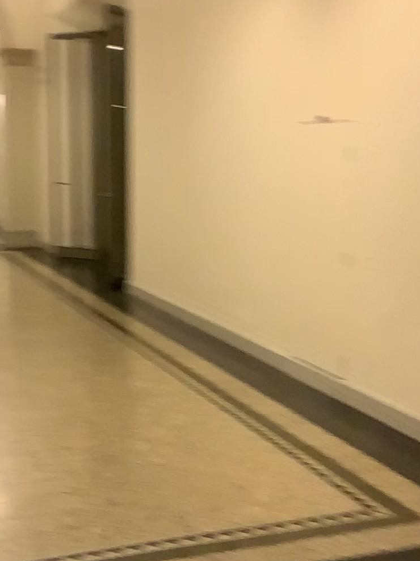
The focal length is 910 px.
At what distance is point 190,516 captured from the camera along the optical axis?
3916mm

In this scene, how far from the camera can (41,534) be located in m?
3.70

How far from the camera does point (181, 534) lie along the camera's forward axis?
3.73 m

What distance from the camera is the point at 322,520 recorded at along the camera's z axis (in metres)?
3.90

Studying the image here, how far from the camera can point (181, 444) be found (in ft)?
16.0

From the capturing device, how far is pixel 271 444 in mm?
4894
